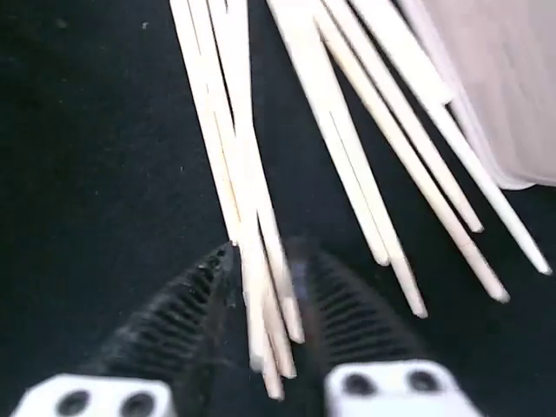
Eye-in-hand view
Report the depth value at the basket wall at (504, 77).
Depth: 0.124 m.
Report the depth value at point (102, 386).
Depth: 0.074 m.
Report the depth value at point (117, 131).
Depth: 0.143 m.
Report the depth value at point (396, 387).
Depth: 0.075 m.
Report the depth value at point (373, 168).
Depth: 0.157 m.
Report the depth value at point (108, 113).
Depth: 0.142 m.
